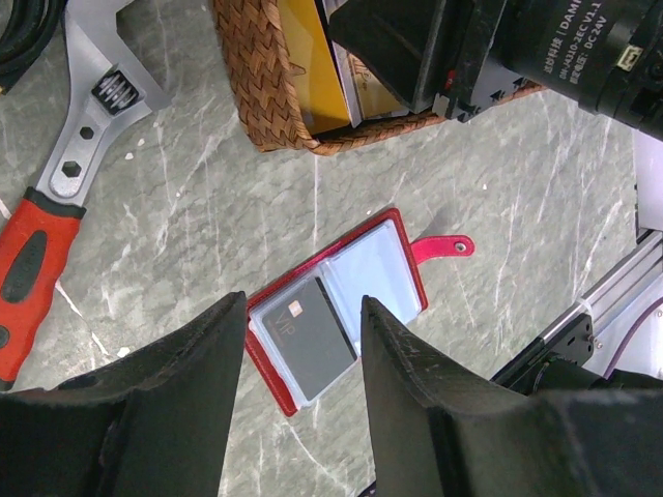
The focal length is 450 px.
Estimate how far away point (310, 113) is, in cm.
26.4
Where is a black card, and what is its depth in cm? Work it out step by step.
Location: (301, 323)
Endpoints: (280, 354), (340, 321)
Size in the image = √((340 - 280)² + (354 - 321)²) = 68 px
True size ≈ 5.3 cm
Depth = focal length × true size / size in the image = 450 × 5.3 / 68 = 35.1 cm
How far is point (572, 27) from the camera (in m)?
0.145
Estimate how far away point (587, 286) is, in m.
0.557
